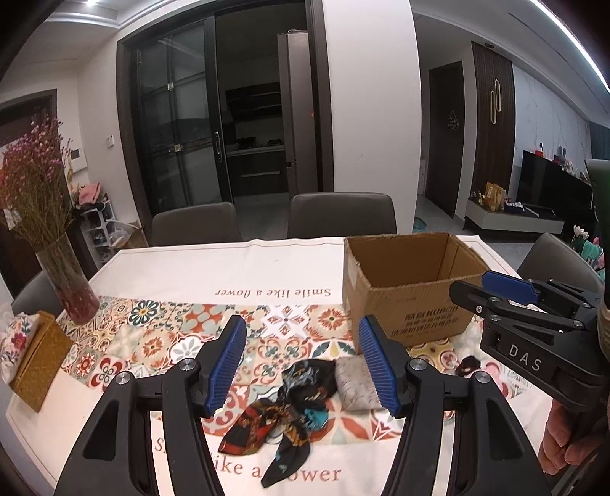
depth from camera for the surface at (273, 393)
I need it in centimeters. 32.2
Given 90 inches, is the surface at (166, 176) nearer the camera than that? Yes.
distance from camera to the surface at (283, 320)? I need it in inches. 18.0
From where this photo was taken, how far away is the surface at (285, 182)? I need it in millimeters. 3321
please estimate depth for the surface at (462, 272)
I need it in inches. 14.9
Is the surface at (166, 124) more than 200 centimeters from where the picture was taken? No.
